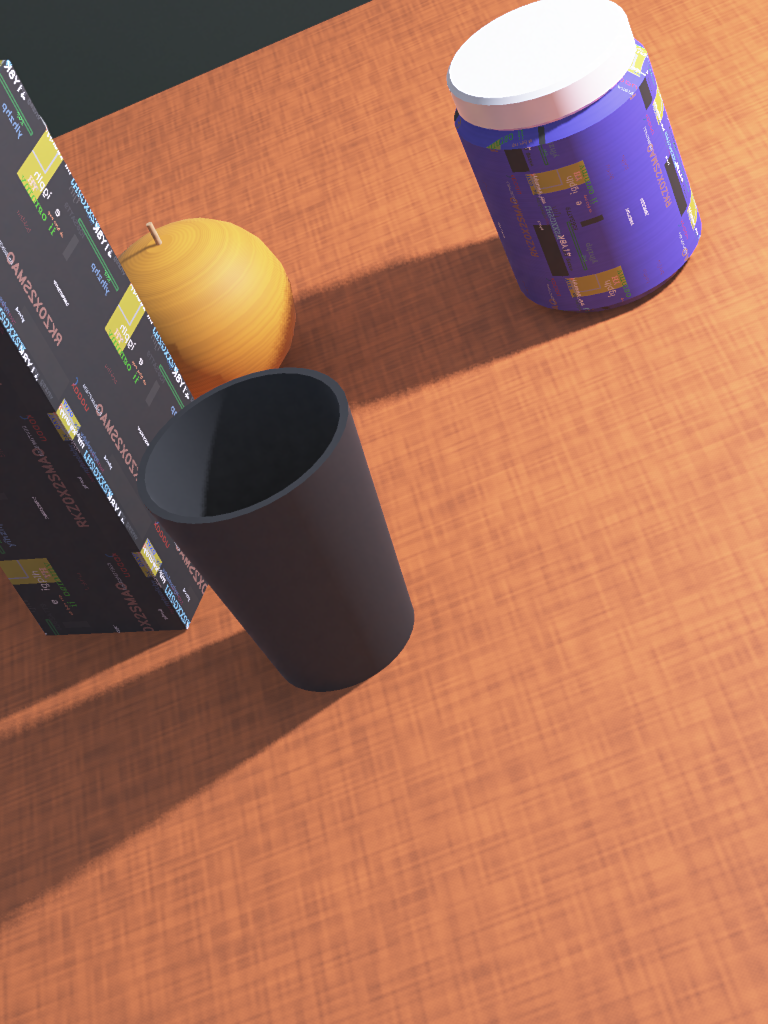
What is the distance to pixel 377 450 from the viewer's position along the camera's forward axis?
2.679ft

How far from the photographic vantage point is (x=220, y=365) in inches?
32.86

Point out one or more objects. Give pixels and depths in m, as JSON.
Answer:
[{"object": "cup", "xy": [293, 542], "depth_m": 0.667}]

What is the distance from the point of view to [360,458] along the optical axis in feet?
2.242

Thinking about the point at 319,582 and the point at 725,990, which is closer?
the point at 725,990

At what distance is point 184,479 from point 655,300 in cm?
22.2

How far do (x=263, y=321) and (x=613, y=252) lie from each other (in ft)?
0.477

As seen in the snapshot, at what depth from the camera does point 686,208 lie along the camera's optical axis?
820mm

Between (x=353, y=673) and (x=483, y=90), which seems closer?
(x=353, y=673)

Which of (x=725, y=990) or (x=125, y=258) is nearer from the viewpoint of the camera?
(x=725, y=990)

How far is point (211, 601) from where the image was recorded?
784 millimetres

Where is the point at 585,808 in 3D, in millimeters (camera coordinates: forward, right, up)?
(640, 63, -93)

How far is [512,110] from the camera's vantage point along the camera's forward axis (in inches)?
30.32

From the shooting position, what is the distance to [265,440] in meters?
0.724

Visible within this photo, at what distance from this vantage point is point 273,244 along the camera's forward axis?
3.165 ft

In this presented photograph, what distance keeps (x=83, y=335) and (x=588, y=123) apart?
207mm

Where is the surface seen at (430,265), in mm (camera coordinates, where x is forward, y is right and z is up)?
(902, 20, 108)

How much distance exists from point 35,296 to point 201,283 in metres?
0.134
